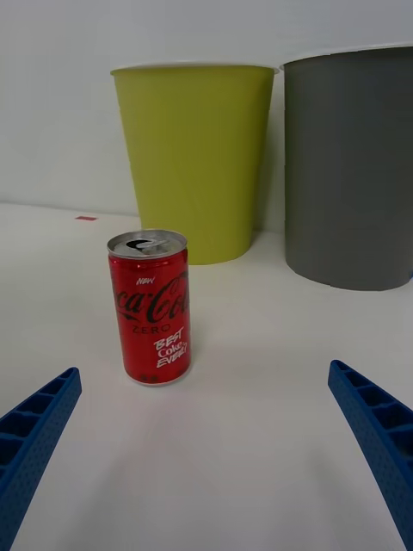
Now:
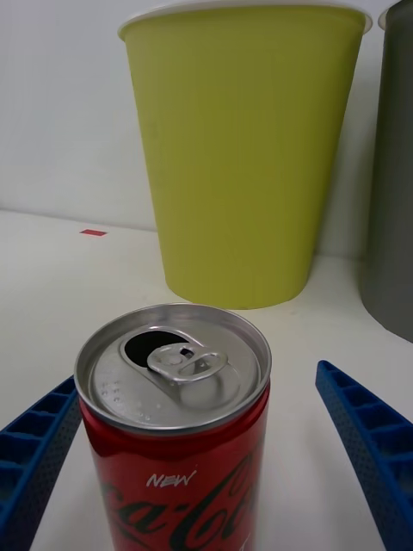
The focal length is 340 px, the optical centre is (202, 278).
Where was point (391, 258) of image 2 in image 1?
[295, 225]
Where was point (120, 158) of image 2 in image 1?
[108, 157]
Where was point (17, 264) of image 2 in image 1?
[28, 241]
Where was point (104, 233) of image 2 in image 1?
[95, 219]
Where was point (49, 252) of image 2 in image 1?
[52, 232]
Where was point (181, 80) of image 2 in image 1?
[153, 107]
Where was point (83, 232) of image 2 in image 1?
[77, 218]
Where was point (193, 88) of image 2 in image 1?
[160, 113]
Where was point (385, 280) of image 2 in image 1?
[293, 240]
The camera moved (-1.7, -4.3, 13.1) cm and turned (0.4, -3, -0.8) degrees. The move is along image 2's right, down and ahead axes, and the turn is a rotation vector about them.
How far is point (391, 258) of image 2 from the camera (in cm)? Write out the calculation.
In image 1: (295, 225)
Lens distortion: small
With the camera's turn undone = (295, 225) rotated by (-0.4, 3, 0.8) degrees = (315, 228)
Disparity in x = 315 - 391 = -76 px
Pixels from centre = 315 - 202 = 113 px
Depth = (focal length * move right - pixels from centre * move ahead) / disparity = (340 * (-1.7) - 113 * 13.1) / (-76) = (-578 - 1480.3) / (-76) = -2058.3 / (-76) = 27.1 cm
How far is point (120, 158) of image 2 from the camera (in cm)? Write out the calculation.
In image 1: (108, 157)
Lens distortion: small
With the camera's turn undone = (108, 157) rotated by (-0.4, 3, 0.8) degrees = (129, 160)
Disparity in x = 129 - 120 = 9 px, too small to triangulate
Depth by eye ≈ 51.9 cm
